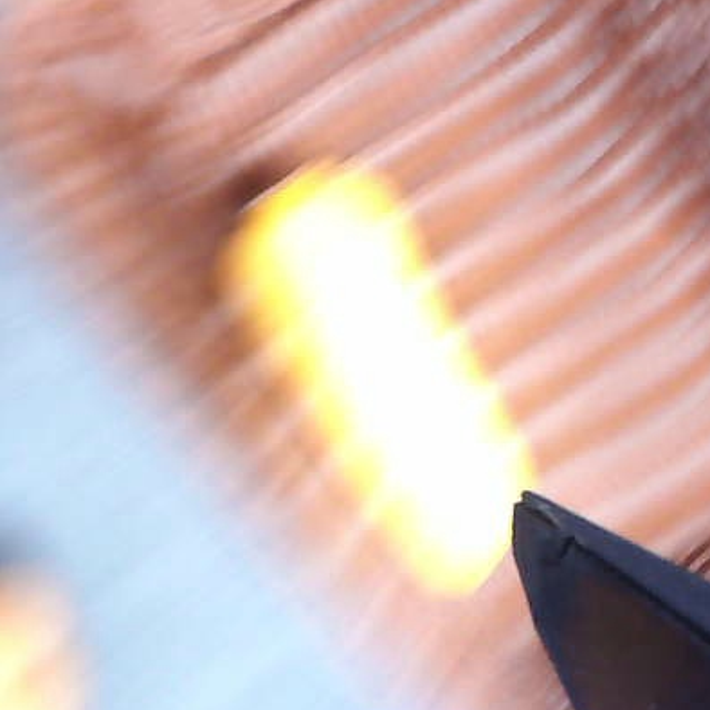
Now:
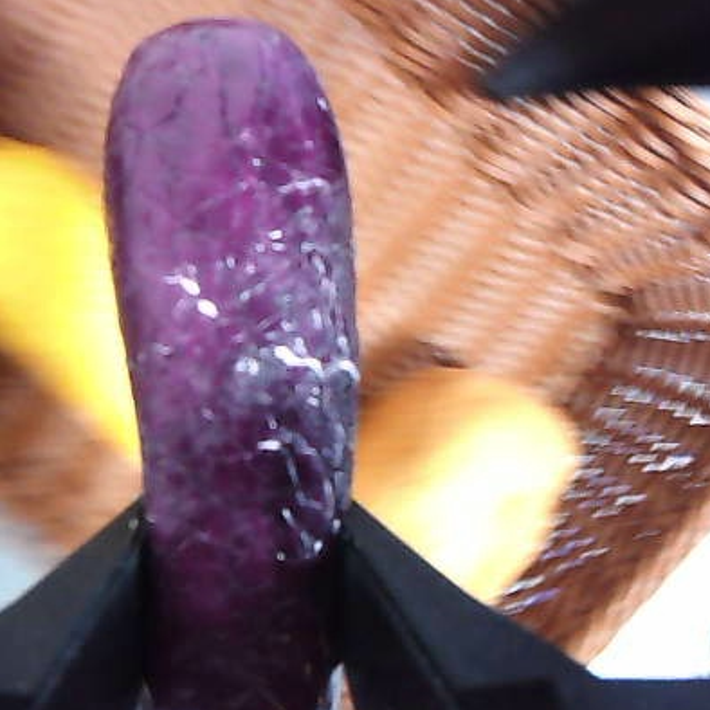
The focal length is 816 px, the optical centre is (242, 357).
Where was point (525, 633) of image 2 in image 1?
on the gripper
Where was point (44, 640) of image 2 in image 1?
on the gripper
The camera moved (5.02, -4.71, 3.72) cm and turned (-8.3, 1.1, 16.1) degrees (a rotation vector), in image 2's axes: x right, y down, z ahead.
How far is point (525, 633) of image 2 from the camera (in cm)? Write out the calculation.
Match in image 1: it moves with the camera, so can't triangulate
Depth by eye ~ 9.0 cm
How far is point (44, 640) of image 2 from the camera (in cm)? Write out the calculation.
Match in image 1: it moves with the camera, so can't triangulate
Depth by eye ~ 8.6 cm
